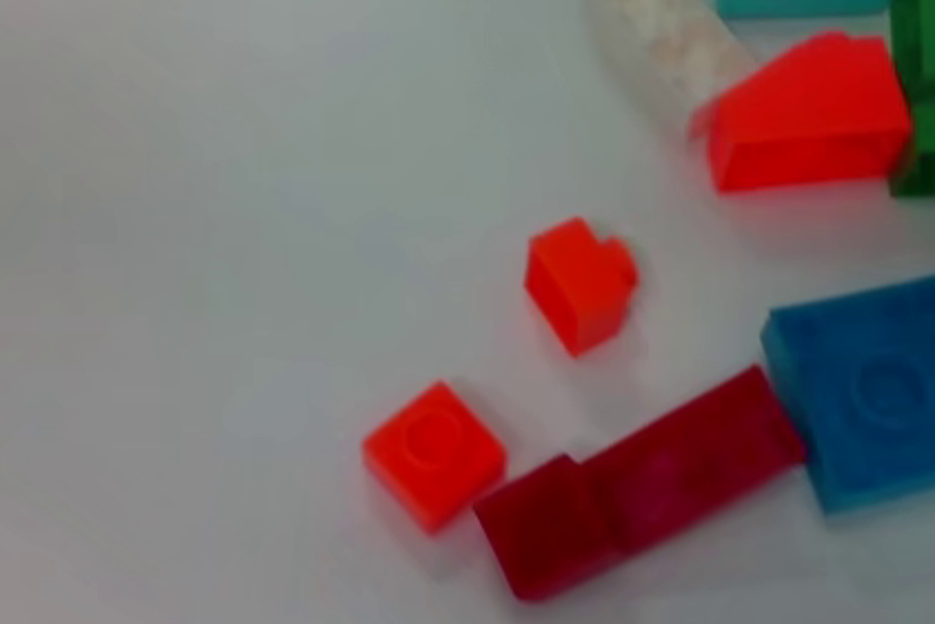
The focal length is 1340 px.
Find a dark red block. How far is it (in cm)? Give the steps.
Location: (547, 529)
Opposite edges: (523, 477), (573, 584)
Span in pixels = √((573 - 523)² + (584 - 477)²) = 118 px
Real span ≈ 1.7 cm
Distance = focal length × real span / span in pixels = 1340 × 1.7 / 118 = 19.3 cm
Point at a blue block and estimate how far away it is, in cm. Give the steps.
Location: (882, 378)
Opposite edges: (865, 292), (919, 489)
Span in pixels = √((919 - 865)² + (489 - 292)²) = 204 px
Real span ≈ 3.2 cm
Distance = focal length × real span / span in pixels = 1340 × 3.2 / 204 = 21.0 cm
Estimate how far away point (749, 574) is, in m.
0.20
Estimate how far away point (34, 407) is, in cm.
20.1
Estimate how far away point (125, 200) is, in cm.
21.7
